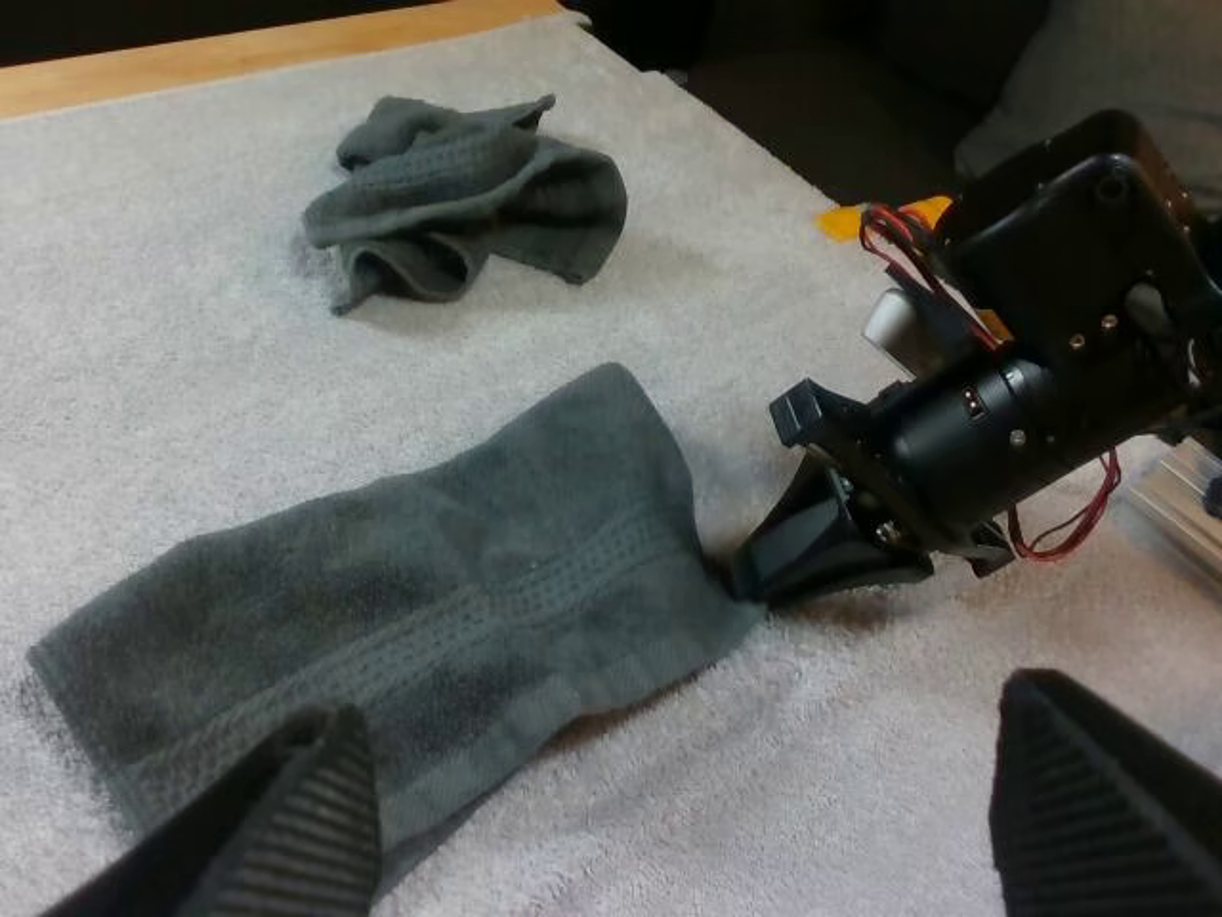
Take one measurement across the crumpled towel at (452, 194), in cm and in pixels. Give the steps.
Actual span ≈ 17.2 cm
Edges: (304, 212), (621, 175)
Apparent span = √((621 - 304)² + (212 - 175)²) = 319 px
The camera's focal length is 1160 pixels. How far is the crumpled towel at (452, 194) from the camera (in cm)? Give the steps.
Depth = focal length · actual span / apparent span = 1160 · 17.2 / 319 = 62.5 cm
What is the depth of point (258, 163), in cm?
63.8
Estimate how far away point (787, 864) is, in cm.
42.7
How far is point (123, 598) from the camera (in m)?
0.412
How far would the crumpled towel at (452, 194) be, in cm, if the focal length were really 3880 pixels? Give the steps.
Depth = focal length · actual span / apparent span = 3880 · 17.2 / 319 = 209.2 cm
